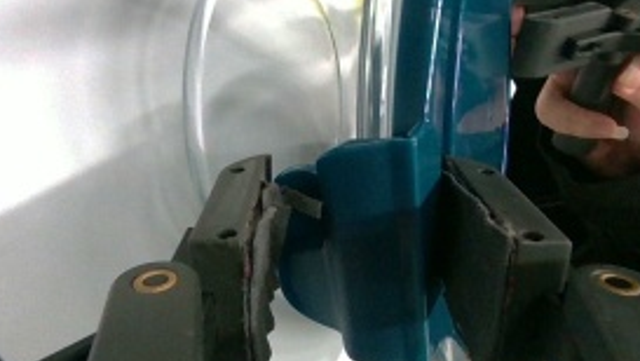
What's the z-distance of the blue lid clip from the camera? Not visible? Then just say "skip".
About 9 centimetres

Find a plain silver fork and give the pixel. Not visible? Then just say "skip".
skip

